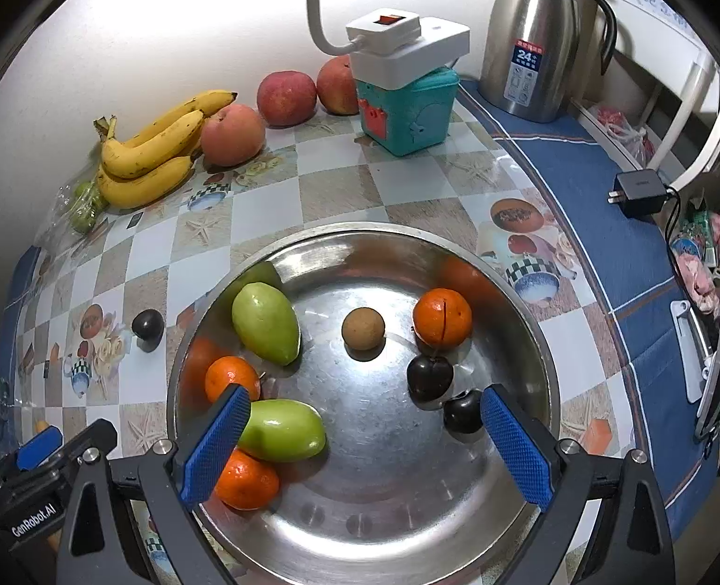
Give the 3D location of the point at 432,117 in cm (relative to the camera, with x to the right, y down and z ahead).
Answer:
(6.7, -16.5, 22.7)

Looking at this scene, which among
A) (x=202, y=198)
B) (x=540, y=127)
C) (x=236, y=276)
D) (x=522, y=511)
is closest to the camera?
(x=522, y=511)

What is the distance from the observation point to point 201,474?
6.2cm

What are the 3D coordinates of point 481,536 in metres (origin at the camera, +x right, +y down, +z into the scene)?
(0.068, 0.136, 0.106)

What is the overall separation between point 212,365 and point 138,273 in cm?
16.2

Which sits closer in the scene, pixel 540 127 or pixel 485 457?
pixel 485 457

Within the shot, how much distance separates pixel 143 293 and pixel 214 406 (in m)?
0.206

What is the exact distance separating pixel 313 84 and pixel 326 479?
0.389 metres

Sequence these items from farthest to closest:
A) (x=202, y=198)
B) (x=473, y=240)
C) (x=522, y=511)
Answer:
(x=202, y=198), (x=473, y=240), (x=522, y=511)

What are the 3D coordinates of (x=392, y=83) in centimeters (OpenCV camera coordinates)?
(2.4, -15.8, 17.3)

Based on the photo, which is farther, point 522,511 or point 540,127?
point 540,127

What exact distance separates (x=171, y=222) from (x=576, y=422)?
15.84 inches

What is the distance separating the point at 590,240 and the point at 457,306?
18.0 centimetres

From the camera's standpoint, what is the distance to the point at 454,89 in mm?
203

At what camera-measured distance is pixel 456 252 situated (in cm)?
17.2

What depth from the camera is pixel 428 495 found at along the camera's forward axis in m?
0.140

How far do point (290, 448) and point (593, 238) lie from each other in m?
0.305

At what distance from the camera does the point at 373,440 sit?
0.159m

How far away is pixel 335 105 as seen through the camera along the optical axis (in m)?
0.288

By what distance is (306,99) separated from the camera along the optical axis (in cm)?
27.6

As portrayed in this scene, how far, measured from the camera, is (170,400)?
0.472 feet

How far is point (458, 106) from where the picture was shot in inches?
12.02

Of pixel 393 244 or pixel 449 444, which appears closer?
pixel 449 444
